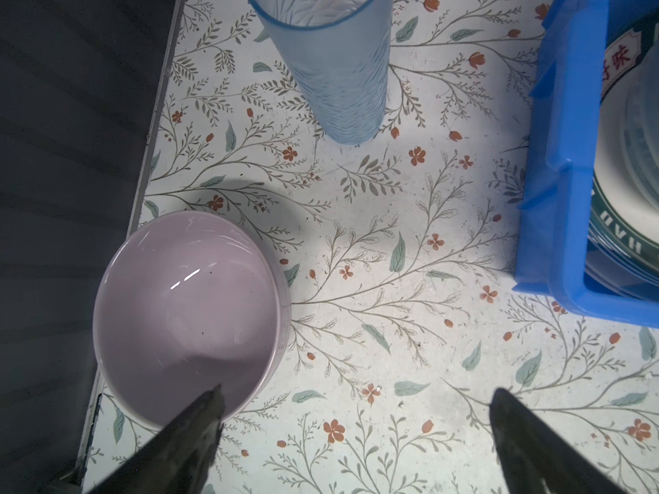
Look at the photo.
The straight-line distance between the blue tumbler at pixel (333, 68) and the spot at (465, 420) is 27.1 cm.
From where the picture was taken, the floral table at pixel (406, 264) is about 25.2 cm away.
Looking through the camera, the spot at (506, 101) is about 24.7 cm away.
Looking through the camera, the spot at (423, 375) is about 23.9 cm away.
